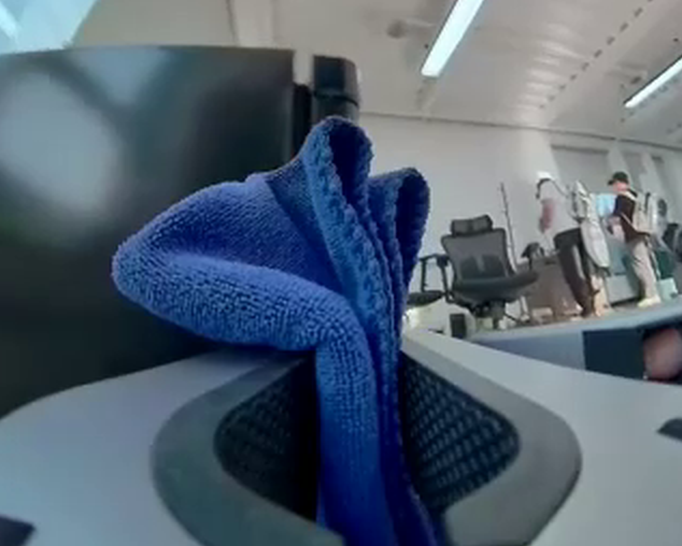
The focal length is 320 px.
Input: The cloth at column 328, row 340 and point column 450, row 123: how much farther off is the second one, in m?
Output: 3.86
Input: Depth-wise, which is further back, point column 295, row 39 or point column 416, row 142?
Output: point column 416, row 142
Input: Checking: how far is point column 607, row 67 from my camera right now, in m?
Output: 2.76
